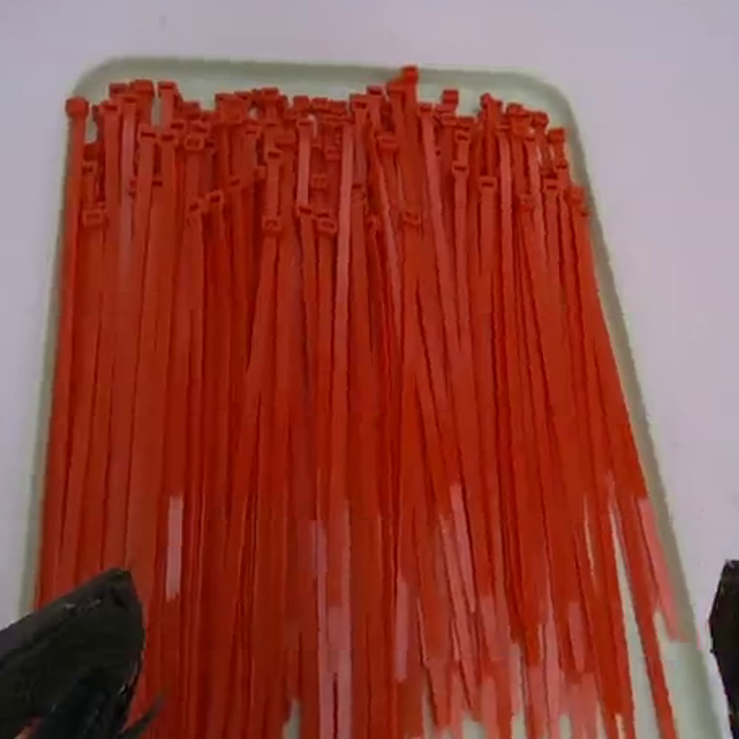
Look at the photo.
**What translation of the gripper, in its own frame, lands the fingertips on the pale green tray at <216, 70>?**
left: 111 mm, up: 69 mm and forward: 297 mm

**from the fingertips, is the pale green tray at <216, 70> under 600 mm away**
yep

